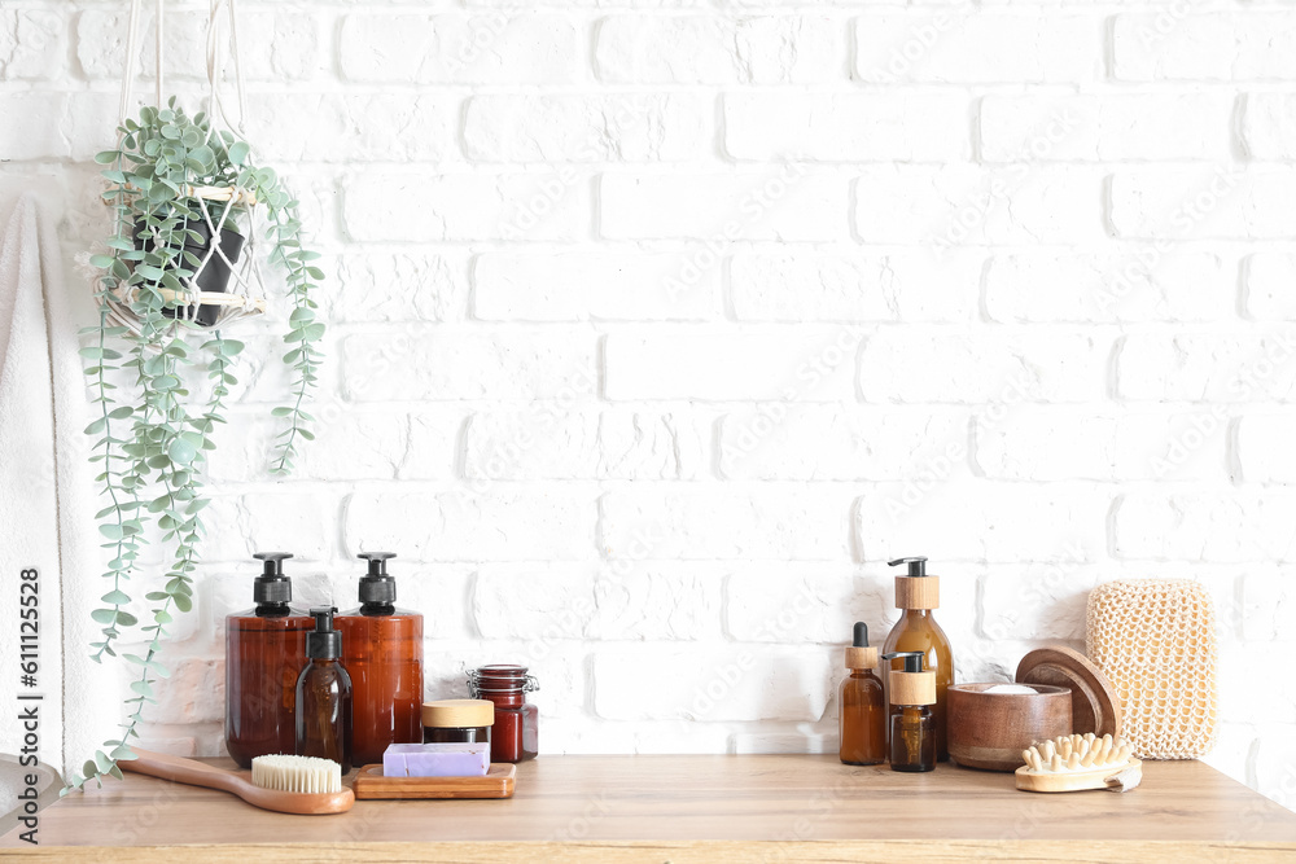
### From where this photo was taken, how far away is the amber glass bottle at <265, 666>? Measure in m. No need to be exact. Leave out the unit.
1.3

### Work out how far the wooden bowl is from the camera's viewpoint. Measure in m. No need to be exact. Leave out the unit.
1.3

### What's the range from the camera to the wooden soap dish? Measure in m. No need to be exact. Leave out the unit.
1.2

### How far does the wooden bowl at <1002, 723> sit from the wooden soap dish at <434, 785>? Measure in m. No need to be exact. Leave out the unit.
0.5

### Estimate depth: the point at <1288, 614>. Measure in m. No need to be exact. Leave out the unit.
1.4

### Has the black plant pot got more than 1.7 m of space between it and the camera?
no

### How far from the camera would you say the wooden brush with handle at <263, 780> is? Measure in m. No need to be exact. Leave out the unit.
1.2

### What's the length of the vector from the black plant pot at <209, 272> to the amber glass bottle at <265, 666>? Measure in m. No need to be exact. Leave out the unit.
0.4

